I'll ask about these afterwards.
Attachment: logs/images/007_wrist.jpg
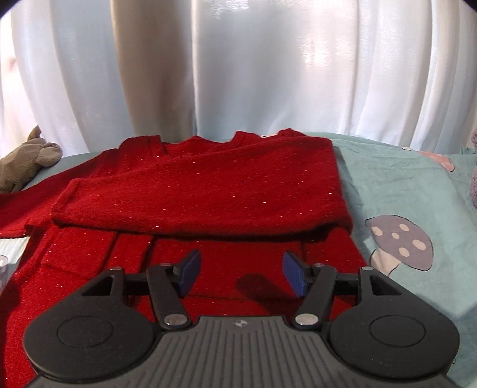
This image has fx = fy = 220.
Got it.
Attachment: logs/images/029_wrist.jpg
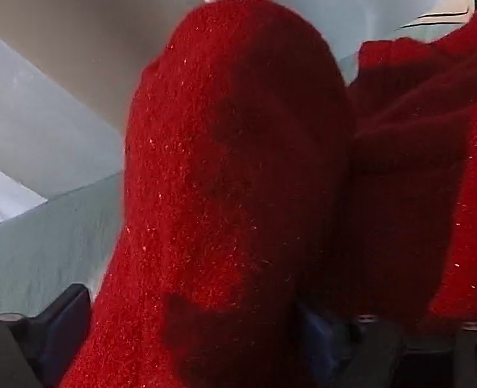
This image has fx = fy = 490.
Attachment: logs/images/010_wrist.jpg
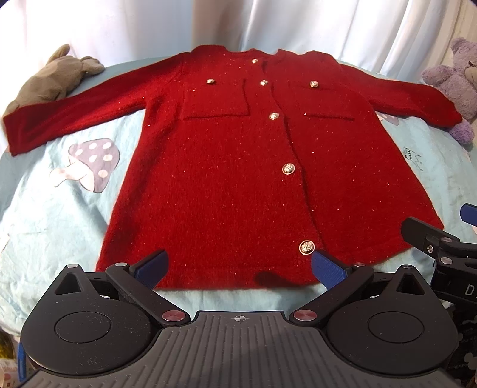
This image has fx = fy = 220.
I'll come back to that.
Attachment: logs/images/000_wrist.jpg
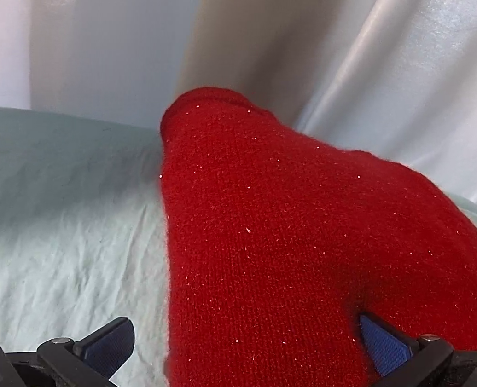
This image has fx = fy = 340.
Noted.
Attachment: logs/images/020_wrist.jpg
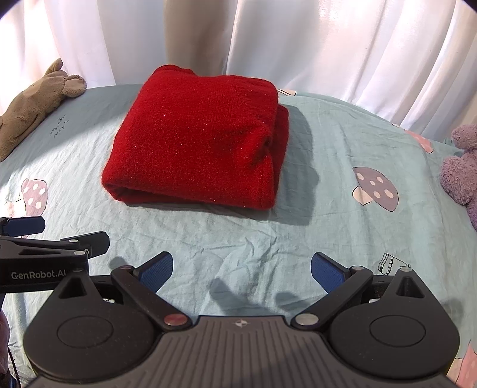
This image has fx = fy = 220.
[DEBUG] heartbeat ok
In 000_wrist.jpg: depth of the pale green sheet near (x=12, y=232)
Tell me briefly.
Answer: Around 20.3 centimetres.
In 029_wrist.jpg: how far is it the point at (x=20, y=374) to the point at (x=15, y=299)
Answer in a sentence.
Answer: The distance is about 44.7 centimetres.
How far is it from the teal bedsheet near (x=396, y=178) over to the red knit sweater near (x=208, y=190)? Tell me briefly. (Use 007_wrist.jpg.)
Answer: Just about 29.1 centimetres.
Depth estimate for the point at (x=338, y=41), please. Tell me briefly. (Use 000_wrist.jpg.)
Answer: Approximately 34.0 centimetres.
